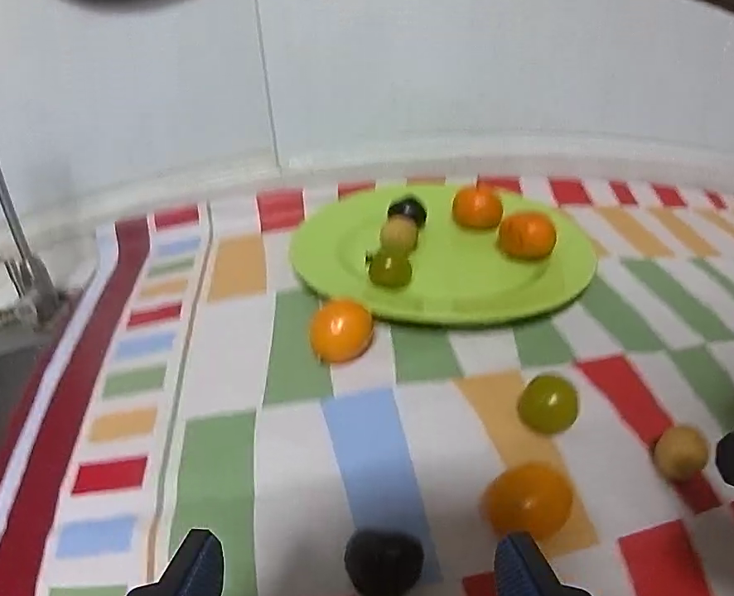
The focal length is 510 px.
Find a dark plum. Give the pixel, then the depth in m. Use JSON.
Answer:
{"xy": [382, 563], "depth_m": 0.153}

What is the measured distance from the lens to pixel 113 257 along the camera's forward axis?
0.433 meters

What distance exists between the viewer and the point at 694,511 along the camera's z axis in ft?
0.579

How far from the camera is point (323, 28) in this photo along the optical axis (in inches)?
15.83

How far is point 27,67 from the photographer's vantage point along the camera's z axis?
0.354m

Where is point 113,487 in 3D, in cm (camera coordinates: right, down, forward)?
(-12.2, 8.5, 20.9)

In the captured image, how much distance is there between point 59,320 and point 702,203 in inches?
26.24

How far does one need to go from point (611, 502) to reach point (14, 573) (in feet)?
0.892

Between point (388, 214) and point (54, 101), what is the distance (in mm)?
322

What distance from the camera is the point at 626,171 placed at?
0.499 m

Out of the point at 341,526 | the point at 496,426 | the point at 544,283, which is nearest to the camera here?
the point at 341,526

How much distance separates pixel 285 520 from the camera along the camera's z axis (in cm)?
19.1

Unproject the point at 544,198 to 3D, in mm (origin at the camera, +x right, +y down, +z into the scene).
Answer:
(172, -103, 474)

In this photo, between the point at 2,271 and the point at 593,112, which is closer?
the point at 2,271

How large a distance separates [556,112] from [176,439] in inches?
18.01

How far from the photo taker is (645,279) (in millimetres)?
347

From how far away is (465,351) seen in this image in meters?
0.279

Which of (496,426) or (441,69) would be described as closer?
(496,426)
